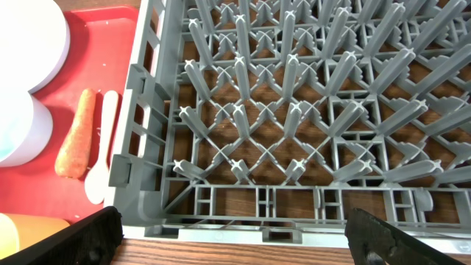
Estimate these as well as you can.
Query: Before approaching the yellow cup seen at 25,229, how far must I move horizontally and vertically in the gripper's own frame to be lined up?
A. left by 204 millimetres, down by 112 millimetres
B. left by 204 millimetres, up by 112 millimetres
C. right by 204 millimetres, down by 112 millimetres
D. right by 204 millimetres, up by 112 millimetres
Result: A
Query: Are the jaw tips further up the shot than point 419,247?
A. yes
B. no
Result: A
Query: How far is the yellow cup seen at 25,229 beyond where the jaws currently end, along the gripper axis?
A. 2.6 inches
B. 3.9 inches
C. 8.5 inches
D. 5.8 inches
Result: B
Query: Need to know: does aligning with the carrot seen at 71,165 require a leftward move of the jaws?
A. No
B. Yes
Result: B
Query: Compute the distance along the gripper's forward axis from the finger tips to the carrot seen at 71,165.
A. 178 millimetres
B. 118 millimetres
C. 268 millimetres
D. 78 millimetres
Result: A
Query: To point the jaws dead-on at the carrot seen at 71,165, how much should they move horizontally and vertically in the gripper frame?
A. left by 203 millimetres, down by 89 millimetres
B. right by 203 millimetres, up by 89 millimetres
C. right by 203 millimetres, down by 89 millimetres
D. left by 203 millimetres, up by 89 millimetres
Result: A
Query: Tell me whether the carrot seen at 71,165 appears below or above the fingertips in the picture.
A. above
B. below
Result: A
